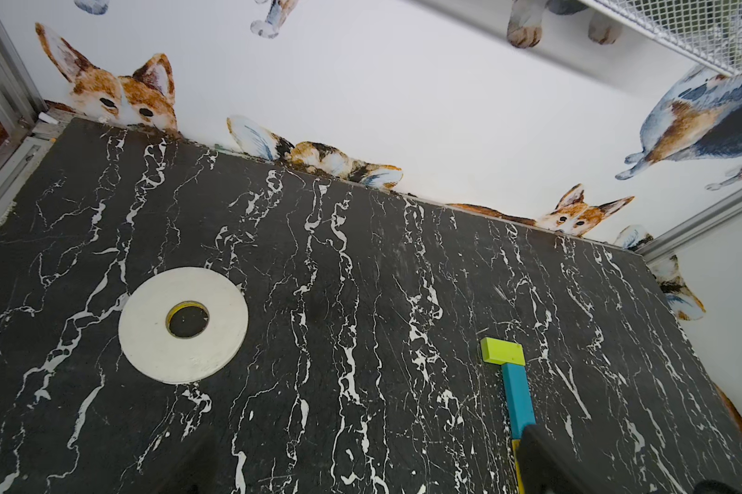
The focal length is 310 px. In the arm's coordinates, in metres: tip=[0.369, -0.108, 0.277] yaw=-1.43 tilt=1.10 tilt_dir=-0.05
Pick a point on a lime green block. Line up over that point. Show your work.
Lime green block: at (497, 351)
Going straight down, the gripper lands at: (276, 477)
Gap right in the image ≈ 0.274 m
Gap up in the image ≈ 0.140 m
Image right, in the arm's axes = (cos(yaw), sin(yaw)) = (cos(-1.43), sin(-1.43)) = (0.140, -0.990)
Image up, in the arm's axes = (-sin(yaw), cos(yaw)) = (0.990, 0.140)
Move = gap right * image right + gap up * image up = 0.274 * (0.140, -0.990) + 0.140 * (0.990, 0.140) = (0.177, -0.252) m
Target = tip + move = (0.369, -0.108) + (0.177, -0.252) = (0.546, -0.360) m
Distance to move = sqrt(0.177^2 + (-0.252)^2) = 0.308 m
Lined up to begin with (within 0.02 m)? 0.308 >= 0.02, so no
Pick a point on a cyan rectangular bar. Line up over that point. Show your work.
Cyan rectangular bar: at (516, 382)
Going straight down, the gripper lands at: (276, 477)
Gap right in the image ≈ 0.292 m
Gap up in the image ≈ 0.101 m
Image right, in the arm's axes = (cos(yaw), sin(yaw)) = (cos(-1.43), sin(-1.43)) = (0.140, -0.990)
Image up, in the arm's axes = (-sin(yaw), cos(yaw)) = (0.990, 0.140)
Move = gap right * image right + gap up * image up = 0.292 * (0.140, -0.990) + 0.101 * (0.990, 0.140) = (0.141, -0.275) m
Target = tip + move = (0.369, -0.108) + (0.141, -0.275) = (0.510, -0.383) m
Distance to move = sqrt(0.141^2 + (-0.275)^2) = 0.309 m
Lined up to begin with (within 0.02 m)? 0.309 >= 0.02, so no
